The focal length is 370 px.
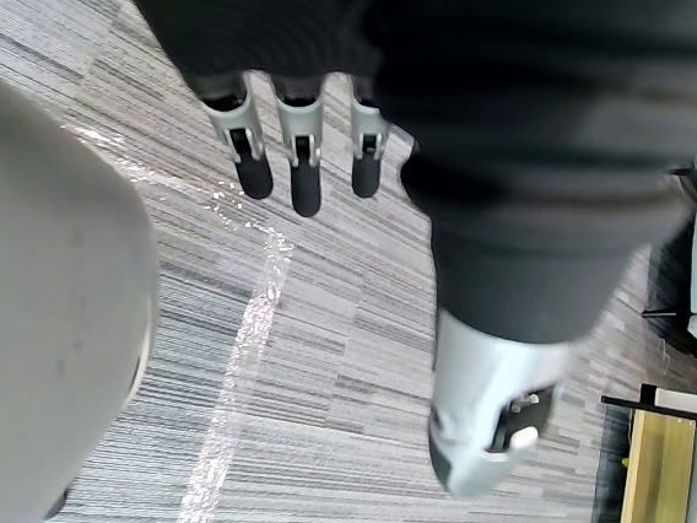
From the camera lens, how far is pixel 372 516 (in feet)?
2.289

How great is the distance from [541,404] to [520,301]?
0.031 meters

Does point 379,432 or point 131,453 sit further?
point 379,432

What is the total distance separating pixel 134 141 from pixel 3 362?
495 mm

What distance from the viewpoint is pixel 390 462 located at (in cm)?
72.4

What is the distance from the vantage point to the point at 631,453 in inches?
43.52

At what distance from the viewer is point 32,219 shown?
0.102 metres

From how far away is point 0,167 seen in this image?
97 mm

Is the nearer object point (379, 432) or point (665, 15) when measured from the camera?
point (665, 15)

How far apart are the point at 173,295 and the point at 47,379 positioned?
44.8 centimetres

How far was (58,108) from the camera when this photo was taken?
464mm

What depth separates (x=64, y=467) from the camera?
0.128 metres

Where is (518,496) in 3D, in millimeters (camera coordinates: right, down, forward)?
(415, 573, 904)

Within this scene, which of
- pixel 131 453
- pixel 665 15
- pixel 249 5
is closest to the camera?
pixel 665 15

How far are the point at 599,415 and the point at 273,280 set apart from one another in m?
1.096

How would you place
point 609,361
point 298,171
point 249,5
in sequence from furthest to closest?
point 609,361 > point 298,171 > point 249,5

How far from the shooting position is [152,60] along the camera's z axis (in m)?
0.529

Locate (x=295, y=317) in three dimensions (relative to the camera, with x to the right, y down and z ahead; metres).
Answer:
(-0.091, 0.095, 0.633)

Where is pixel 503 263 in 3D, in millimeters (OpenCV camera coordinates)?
(26, 0, 62)

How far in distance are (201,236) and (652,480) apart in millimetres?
1423

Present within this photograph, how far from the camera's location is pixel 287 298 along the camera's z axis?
0.627 m

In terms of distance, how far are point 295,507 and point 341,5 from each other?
0.719m

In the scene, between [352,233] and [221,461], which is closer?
[221,461]
